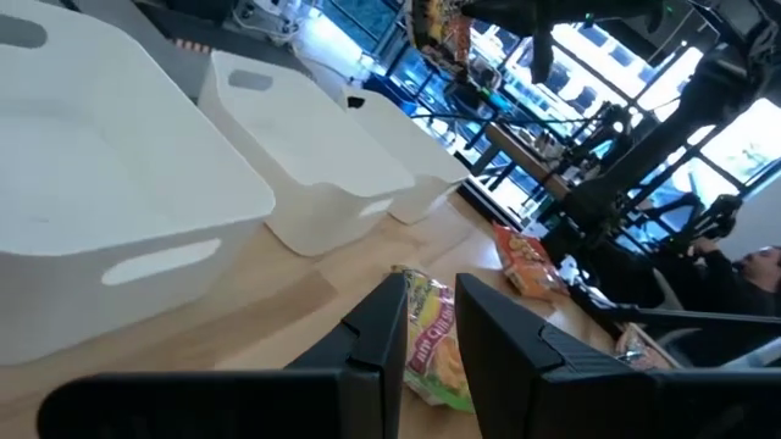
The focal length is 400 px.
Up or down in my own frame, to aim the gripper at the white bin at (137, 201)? Down.
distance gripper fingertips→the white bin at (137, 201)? 25.3 cm.
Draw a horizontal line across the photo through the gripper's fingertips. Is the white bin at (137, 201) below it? No.
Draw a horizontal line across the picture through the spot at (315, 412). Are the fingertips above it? Yes.
